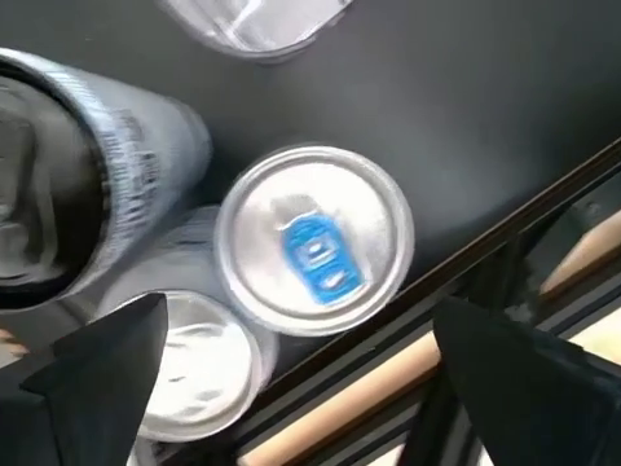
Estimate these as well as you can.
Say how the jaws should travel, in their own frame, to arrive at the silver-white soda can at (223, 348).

Move 0.9 in to the left, 1.1 in down and 0.8 in forward.

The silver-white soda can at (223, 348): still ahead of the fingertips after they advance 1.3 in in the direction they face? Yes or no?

no

